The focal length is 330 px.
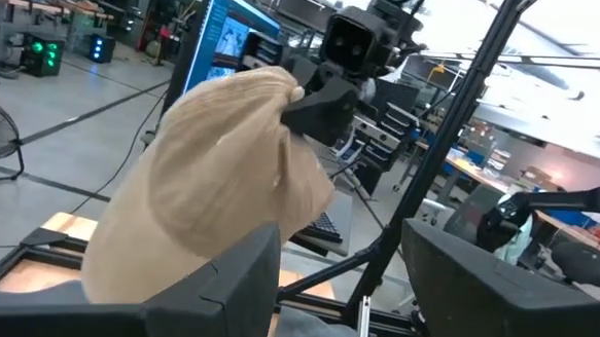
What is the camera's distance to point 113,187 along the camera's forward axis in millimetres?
2701

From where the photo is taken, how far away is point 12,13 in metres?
4.25

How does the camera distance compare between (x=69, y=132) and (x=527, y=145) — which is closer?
(x=69, y=132)

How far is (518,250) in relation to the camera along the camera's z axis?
8.043ft

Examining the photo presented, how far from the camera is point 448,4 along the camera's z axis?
4.58m

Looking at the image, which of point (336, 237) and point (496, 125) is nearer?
point (336, 237)

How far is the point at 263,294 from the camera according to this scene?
8.3 cm

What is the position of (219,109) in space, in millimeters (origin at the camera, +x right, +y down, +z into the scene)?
(-56, -41, 233)

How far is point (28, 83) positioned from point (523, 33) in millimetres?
6153

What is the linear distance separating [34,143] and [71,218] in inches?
105.56

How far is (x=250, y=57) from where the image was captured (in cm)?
32.8

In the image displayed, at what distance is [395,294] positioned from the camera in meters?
2.85

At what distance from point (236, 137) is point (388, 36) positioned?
0.18 meters

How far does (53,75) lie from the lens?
4645 mm

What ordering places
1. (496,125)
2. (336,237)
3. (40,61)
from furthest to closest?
(496,125)
(40,61)
(336,237)

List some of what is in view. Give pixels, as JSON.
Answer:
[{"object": "tan hat", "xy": [212, 189]}]

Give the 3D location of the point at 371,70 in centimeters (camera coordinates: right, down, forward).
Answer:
(6.7, -9.3, 31.5)

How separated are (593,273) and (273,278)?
142.21 inches
